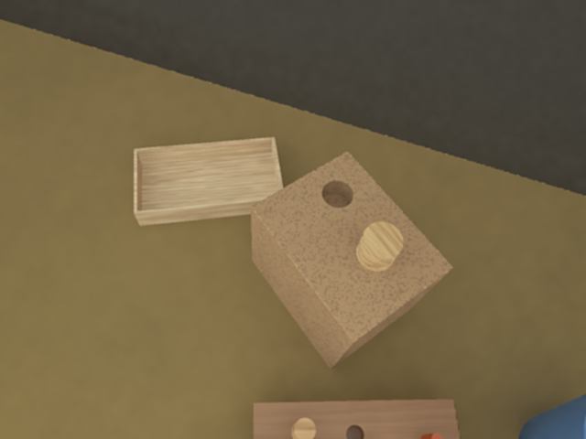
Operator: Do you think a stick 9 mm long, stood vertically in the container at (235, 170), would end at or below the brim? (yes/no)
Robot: yes
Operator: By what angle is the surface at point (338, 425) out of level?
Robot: 0 deg
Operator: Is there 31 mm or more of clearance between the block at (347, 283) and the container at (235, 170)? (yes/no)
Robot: no
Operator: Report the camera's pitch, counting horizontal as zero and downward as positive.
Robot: 62 deg
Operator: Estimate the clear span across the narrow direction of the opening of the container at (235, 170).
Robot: 50 mm
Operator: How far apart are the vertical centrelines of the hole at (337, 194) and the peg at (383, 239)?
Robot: 40 mm
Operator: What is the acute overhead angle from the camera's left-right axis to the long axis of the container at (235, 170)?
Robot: 9 deg
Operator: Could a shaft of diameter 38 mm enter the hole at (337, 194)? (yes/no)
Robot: no
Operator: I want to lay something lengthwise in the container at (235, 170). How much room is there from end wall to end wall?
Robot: 99 mm
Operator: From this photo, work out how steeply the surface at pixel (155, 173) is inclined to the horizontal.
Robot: 0 deg
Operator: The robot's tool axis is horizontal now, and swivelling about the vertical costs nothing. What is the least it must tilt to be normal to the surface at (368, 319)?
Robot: 90 deg
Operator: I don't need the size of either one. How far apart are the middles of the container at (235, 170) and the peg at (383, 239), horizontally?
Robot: 131 mm
